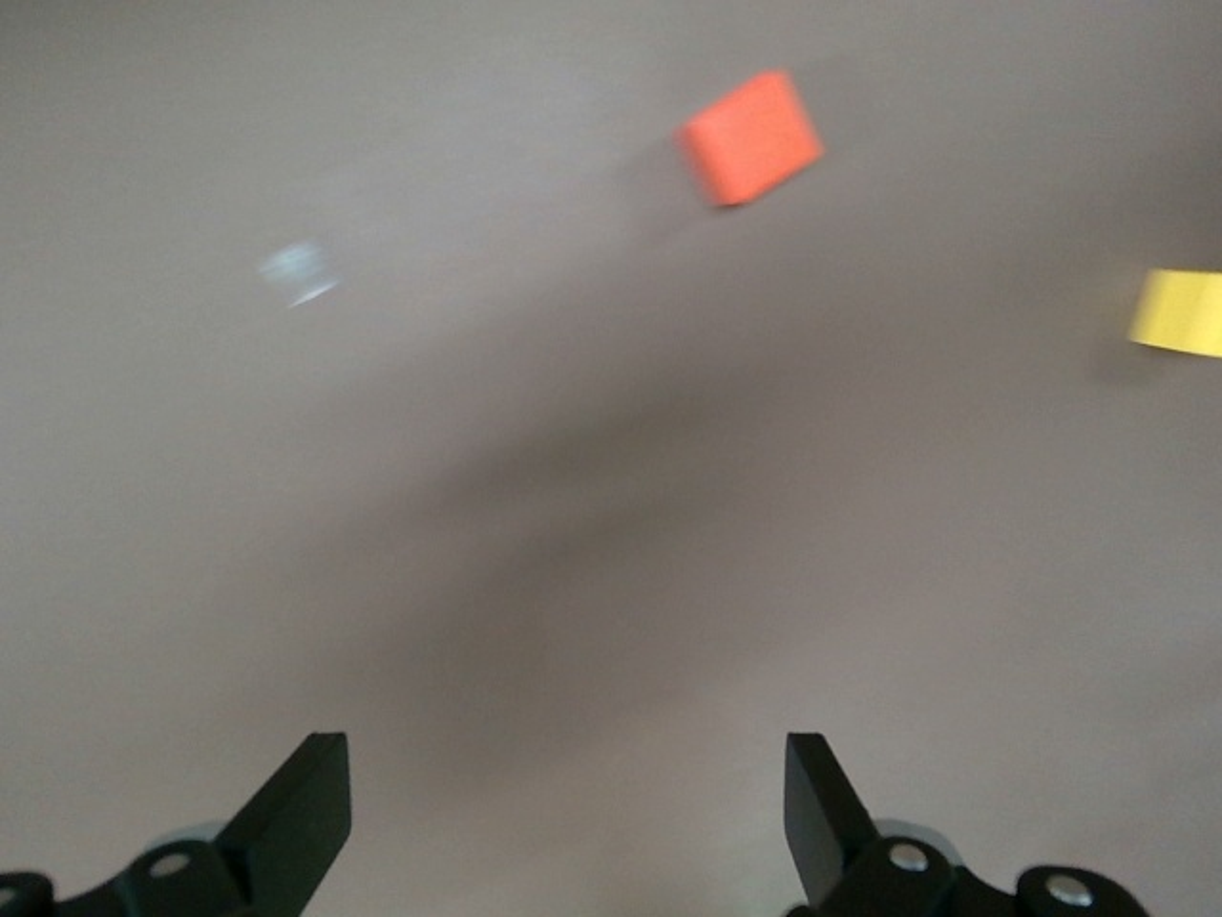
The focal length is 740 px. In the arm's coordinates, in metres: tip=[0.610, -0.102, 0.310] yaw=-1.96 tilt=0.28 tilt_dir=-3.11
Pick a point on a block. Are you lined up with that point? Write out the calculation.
Block: pixel (753, 138)
Spot straight below the gripper: (541, 401)
Gap right in the picture ~ 0.117 m
Gap up in the picture ~ 0.145 m
Picture right, in the arm's axes = (cos(yaw), sin(yaw)) = (cos(-1.96), sin(-1.96)) = (-0.379, -0.925)
Picture up, in the arm's axes = (-sin(yaw), cos(yaw)) = (0.925, -0.379)
Move = gap right * picture right + gap up * picture up = 0.117 * (-0.379, -0.925) + 0.145 * (0.925, -0.379) = (0.090, -0.163) m
Goal = tip + move = (0.610, -0.102) + (0.090, -0.163) = (0.700, -0.265) m
Length of the move = sqrt(0.090**2 + (-0.163)**2) = 0.186 m
Lined up (within 0.02 m)? 0.186 >= 0.02, so no
